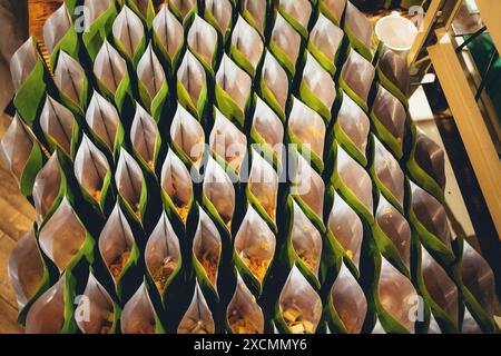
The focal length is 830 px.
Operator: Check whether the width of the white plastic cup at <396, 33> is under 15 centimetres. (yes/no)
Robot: Yes
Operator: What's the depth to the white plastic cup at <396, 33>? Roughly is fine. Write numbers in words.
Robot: One hundred fifty-three centimetres
